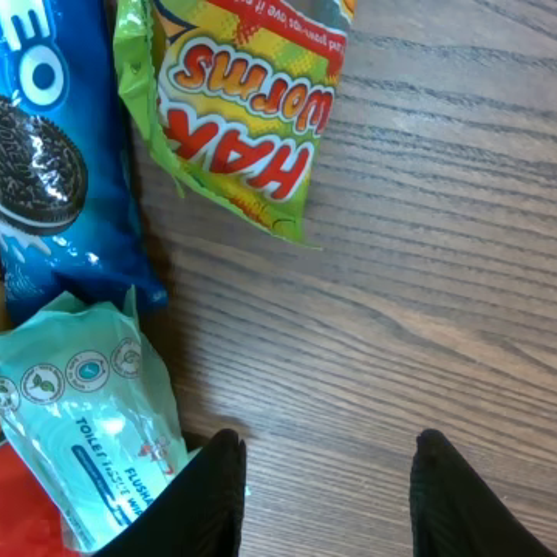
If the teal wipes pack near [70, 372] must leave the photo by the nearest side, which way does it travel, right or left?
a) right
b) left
b)
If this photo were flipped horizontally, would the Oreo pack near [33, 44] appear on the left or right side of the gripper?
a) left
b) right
b)
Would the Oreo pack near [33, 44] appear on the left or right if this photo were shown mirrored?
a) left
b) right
b)
